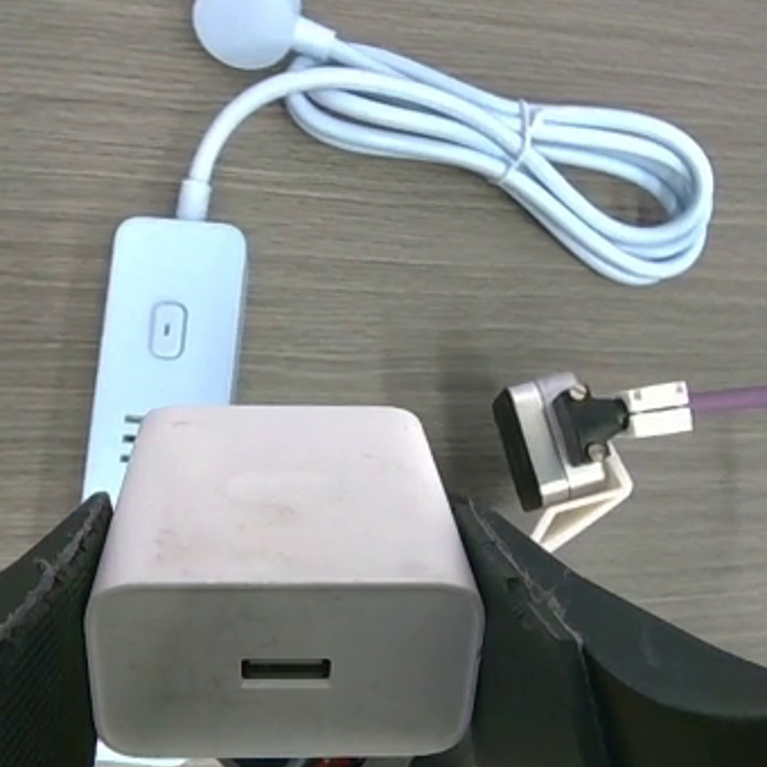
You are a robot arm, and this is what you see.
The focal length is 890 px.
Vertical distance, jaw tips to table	17 centimetres
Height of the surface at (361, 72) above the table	3 centimetres
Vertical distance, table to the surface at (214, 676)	20 centimetres
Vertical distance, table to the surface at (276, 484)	19 centimetres
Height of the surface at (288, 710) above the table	20 centimetres
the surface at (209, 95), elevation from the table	0 centimetres
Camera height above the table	32 centimetres
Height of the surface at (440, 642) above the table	21 centimetres
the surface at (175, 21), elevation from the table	0 centimetres
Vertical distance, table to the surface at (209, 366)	3 centimetres
